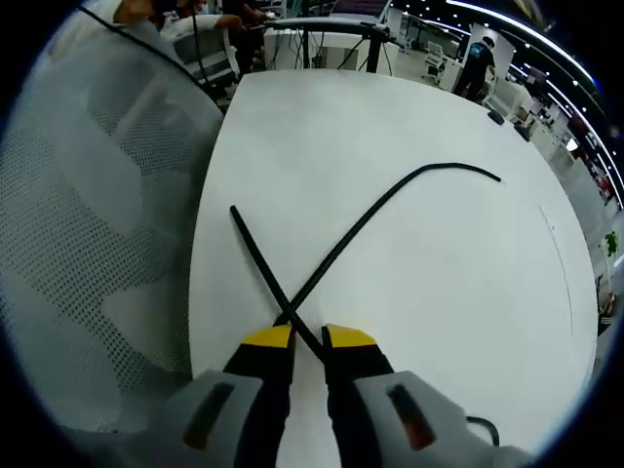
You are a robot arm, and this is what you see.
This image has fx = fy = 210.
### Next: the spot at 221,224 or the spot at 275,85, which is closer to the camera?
the spot at 221,224

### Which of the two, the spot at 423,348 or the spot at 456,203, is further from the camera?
the spot at 456,203

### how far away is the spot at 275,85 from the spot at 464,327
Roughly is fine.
47 cm

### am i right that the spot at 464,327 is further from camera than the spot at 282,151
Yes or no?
no

